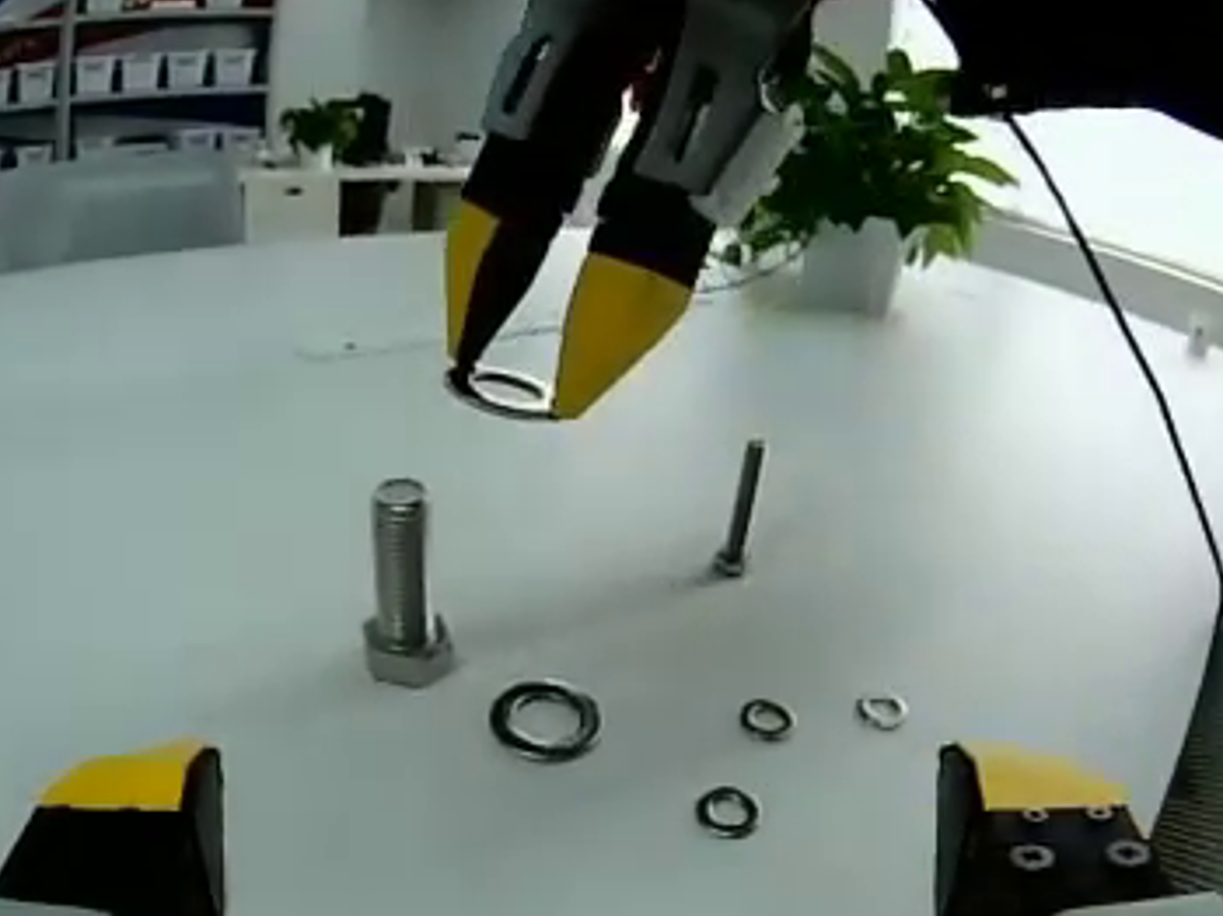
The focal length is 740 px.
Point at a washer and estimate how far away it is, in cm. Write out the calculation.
Position in the image: (522, 697)
Edge pixels: (490, 720), (599, 720)
Span in pixels = 599 - 490 = 109 px
Actual span ≈ 3.5 cm
Depth = focal length × actual span / span in pixels = 740 × 3.5 / 109 = 23.8 cm
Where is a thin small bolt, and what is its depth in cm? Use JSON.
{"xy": [732, 561], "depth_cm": 31.9}
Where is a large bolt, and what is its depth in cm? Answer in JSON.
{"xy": [403, 645], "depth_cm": 23.7}
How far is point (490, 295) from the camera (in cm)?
21.7
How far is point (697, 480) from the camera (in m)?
0.407
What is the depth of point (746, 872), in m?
0.174
